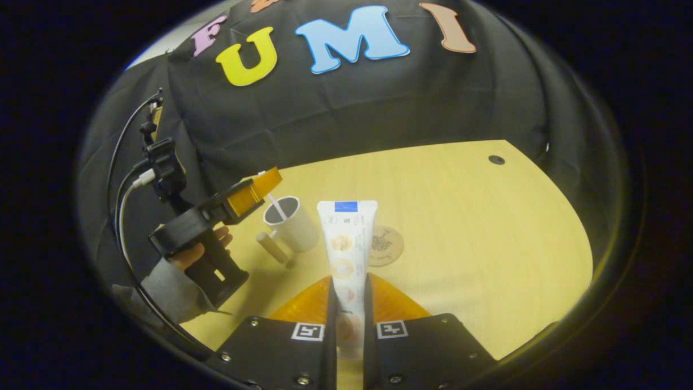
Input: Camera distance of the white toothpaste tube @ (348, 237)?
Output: Around 11.1 cm
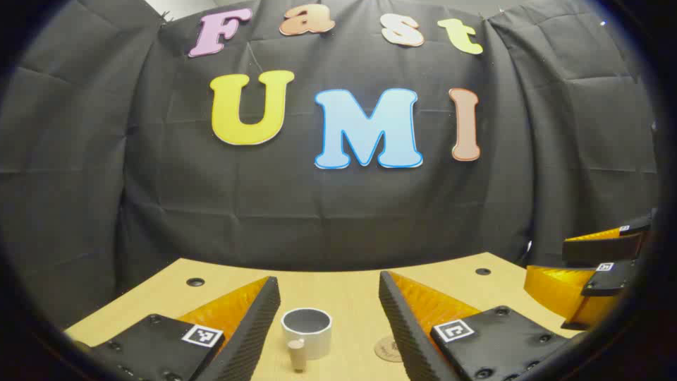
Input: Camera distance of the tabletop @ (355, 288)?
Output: Around 56.5 cm
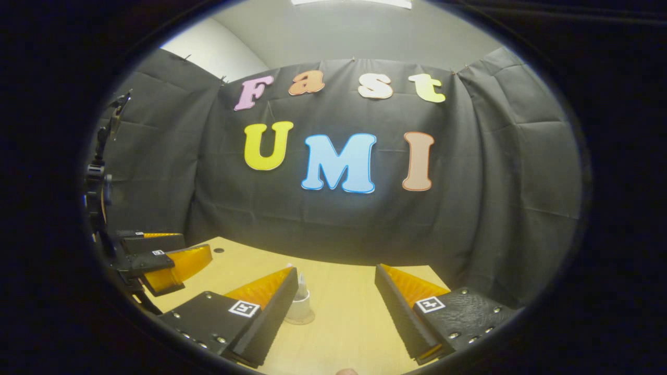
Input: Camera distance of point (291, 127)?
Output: Around 83.5 cm
